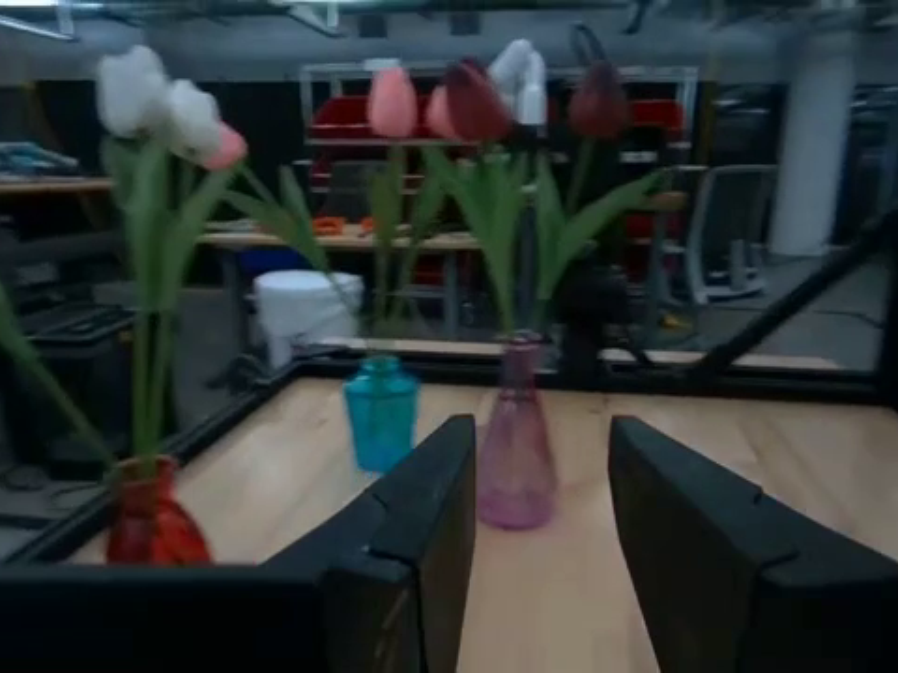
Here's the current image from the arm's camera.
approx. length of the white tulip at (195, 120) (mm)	46
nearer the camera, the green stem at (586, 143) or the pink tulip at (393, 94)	pink tulip
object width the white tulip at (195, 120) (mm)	29
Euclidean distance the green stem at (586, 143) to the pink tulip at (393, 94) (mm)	179
